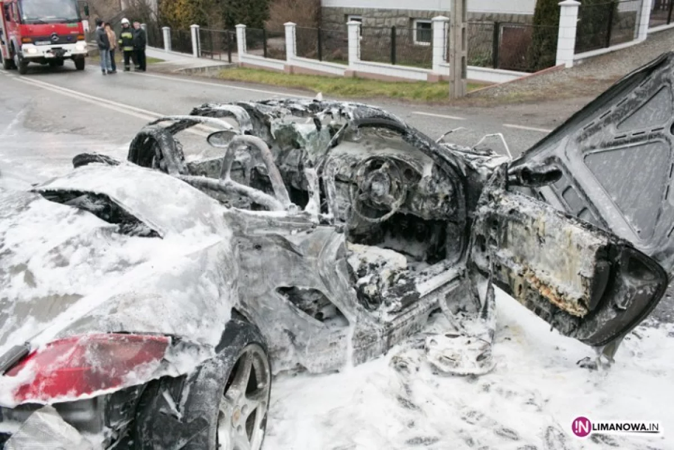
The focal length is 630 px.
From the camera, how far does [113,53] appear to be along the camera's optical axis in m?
22.7

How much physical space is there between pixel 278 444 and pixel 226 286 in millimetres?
892

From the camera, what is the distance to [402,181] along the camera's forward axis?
4484 mm

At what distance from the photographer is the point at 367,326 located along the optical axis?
3.57 meters

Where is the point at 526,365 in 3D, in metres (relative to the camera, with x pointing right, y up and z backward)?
(1.16, -0.86, -3.85)

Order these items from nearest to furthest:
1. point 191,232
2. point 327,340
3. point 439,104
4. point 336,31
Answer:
point 191,232, point 327,340, point 439,104, point 336,31

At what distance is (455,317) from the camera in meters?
4.20

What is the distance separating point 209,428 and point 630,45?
59.5 ft

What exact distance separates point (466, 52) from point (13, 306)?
41.4 feet

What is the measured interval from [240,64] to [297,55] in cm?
327

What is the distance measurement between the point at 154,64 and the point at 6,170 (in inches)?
684

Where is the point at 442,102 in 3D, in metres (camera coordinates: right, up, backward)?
(2.38, 2.78, -14.23)

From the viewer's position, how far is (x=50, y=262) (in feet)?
8.79

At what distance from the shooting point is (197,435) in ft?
8.16

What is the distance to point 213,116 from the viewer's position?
4301mm

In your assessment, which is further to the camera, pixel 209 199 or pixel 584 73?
pixel 584 73

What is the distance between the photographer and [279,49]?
2269 centimetres

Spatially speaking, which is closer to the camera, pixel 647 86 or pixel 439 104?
pixel 647 86

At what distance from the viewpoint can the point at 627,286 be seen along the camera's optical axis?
10.6 feet

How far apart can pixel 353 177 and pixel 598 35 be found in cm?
1410

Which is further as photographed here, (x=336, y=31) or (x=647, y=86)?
(x=336, y=31)

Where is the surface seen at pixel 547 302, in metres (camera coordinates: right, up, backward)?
(1.20, -0.44, -3.58)

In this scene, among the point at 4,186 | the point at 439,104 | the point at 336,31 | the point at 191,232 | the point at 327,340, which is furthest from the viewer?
the point at 336,31
